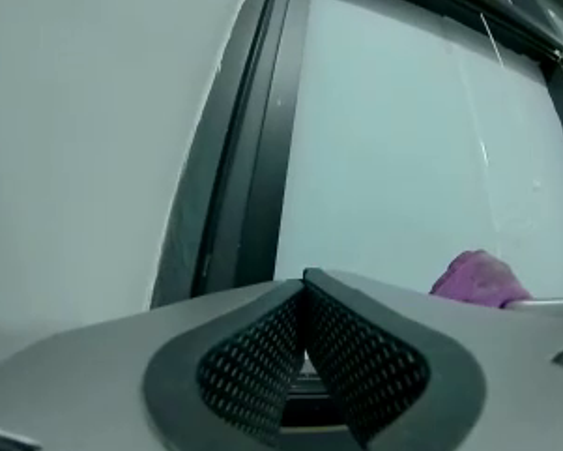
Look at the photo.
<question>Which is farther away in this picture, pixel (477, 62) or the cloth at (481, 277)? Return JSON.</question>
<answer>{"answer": "pixel (477, 62)"}</answer>
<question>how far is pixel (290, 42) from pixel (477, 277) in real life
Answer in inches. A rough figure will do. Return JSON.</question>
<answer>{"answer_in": 14}</answer>
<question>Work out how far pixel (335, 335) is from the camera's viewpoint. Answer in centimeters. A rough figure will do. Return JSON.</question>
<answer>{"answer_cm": 10}</answer>
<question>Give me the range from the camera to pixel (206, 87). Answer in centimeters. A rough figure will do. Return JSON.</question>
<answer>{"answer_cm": 27}</answer>
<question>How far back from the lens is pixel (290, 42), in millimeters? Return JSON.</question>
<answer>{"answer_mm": 315}</answer>
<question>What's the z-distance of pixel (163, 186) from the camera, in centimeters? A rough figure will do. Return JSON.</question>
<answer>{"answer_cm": 24}</answer>
